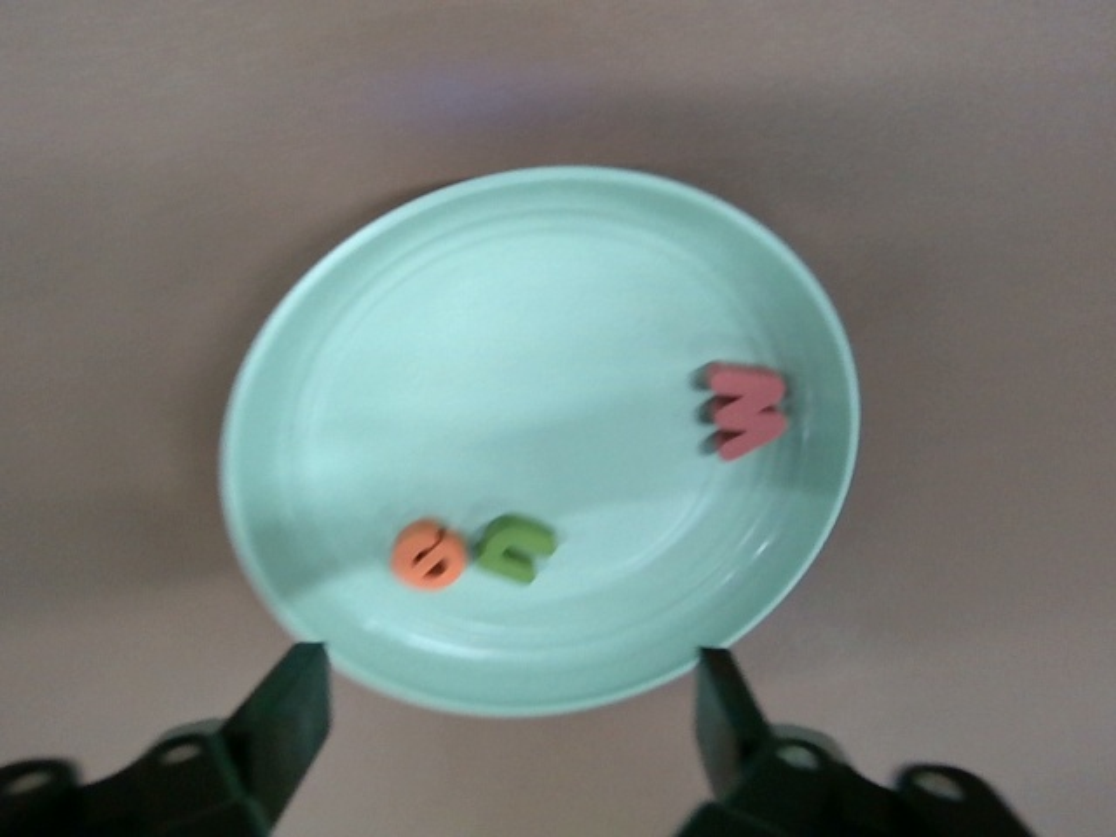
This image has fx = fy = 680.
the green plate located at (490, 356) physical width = 19cm
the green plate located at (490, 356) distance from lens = 21cm
